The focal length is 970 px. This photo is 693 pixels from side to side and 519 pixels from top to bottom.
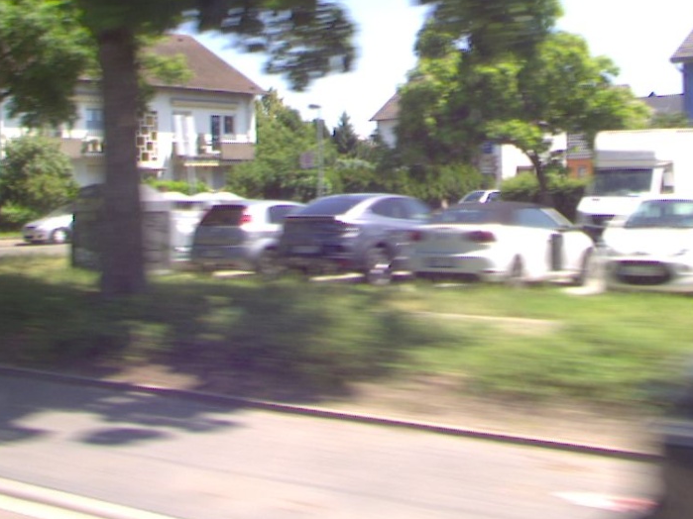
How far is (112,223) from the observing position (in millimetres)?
9226

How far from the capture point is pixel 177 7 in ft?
29.3

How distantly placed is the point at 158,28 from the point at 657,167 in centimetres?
1936

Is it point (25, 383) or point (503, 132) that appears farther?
point (503, 132)

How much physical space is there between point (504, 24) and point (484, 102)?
21727 mm

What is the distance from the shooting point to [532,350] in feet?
22.1

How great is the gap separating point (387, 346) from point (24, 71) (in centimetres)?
1668

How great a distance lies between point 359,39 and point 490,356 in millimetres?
8822

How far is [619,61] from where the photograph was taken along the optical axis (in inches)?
1293

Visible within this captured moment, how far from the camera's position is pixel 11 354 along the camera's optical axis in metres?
8.90

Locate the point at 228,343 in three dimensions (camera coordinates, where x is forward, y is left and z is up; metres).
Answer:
(7.93, 0.94, -0.64)

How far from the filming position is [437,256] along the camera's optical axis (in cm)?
1445

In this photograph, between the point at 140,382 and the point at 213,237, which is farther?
the point at 213,237

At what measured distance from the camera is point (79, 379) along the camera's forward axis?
8.00 meters

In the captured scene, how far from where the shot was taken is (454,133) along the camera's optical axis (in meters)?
30.4

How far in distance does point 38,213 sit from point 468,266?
95.4ft

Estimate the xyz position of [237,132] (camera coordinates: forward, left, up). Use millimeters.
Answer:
(53912, 5996, 6786)

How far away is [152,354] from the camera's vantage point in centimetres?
816

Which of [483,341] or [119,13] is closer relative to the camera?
[483,341]

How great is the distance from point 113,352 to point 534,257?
8.41 metres

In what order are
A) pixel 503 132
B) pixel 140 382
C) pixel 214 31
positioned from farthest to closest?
1. pixel 503 132
2. pixel 214 31
3. pixel 140 382

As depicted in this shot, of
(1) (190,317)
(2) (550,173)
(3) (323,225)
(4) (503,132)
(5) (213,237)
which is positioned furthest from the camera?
(2) (550,173)

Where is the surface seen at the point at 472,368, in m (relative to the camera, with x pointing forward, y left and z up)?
(6.88, -0.90, -0.74)
